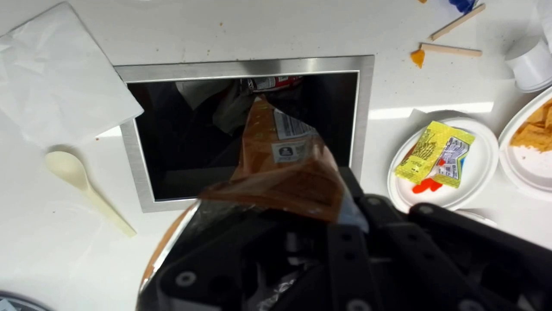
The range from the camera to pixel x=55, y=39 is 30.7 centimeters.
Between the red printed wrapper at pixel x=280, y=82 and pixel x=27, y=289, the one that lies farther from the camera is pixel x=27, y=289.
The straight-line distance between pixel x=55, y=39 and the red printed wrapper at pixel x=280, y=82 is 22.6 centimeters.
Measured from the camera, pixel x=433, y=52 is 35.8 centimeters away.
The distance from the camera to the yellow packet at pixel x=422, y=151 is 39.9 centimeters.
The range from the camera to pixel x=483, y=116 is 40.5 centimeters.
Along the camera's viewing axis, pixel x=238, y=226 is 11.1 centimeters out.
